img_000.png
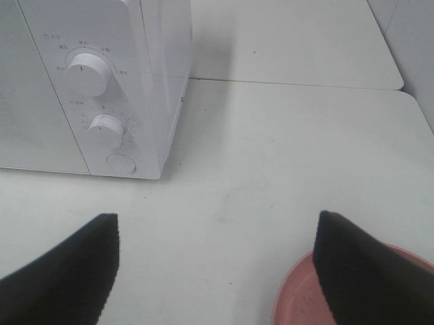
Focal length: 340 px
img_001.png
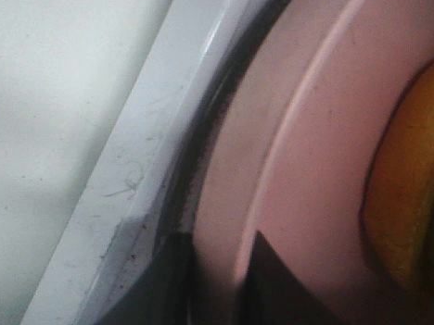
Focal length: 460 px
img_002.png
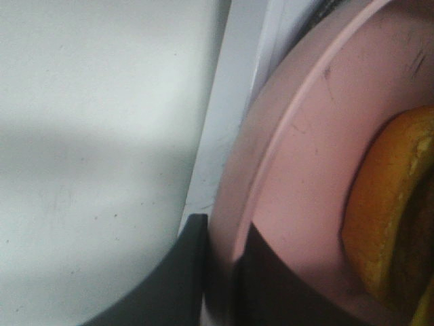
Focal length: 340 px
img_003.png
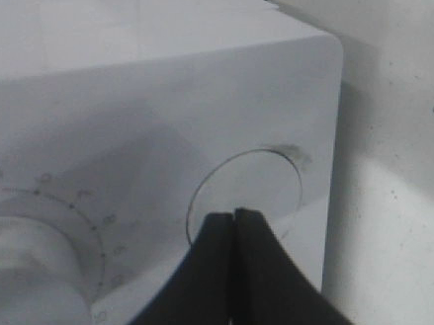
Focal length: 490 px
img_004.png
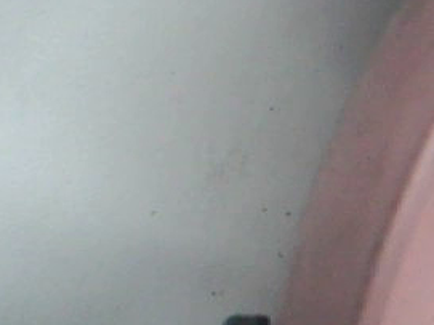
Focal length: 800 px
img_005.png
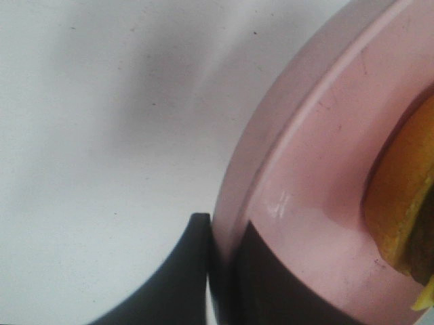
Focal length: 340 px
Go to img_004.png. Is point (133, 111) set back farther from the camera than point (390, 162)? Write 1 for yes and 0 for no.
1
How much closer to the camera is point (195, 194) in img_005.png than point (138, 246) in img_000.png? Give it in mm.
161 mm
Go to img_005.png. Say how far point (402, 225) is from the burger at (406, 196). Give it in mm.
11 mm
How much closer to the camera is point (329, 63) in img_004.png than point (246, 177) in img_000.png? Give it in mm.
232 mm
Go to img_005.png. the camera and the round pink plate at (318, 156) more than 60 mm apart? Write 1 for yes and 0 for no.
1
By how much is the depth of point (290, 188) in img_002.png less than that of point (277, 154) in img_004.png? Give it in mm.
102 mm
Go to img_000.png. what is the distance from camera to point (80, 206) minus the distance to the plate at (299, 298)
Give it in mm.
80 mm
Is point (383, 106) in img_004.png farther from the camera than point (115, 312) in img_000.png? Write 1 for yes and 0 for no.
0
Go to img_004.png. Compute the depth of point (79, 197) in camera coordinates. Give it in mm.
202 mm
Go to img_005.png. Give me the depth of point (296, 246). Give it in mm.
130 mm
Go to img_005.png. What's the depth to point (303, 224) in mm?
127 mm
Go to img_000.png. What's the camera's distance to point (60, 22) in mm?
292 mm
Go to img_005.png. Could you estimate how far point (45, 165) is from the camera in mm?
185 mm
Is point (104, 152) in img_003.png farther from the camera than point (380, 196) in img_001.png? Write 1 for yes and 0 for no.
0
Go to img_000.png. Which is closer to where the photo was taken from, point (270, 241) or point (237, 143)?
Point (270, 241)
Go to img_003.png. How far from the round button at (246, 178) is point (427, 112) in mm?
51 mm
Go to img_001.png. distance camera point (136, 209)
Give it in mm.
119 mm
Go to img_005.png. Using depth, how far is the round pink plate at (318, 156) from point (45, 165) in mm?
145 mm
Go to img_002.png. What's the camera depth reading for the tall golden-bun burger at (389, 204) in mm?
134 mm
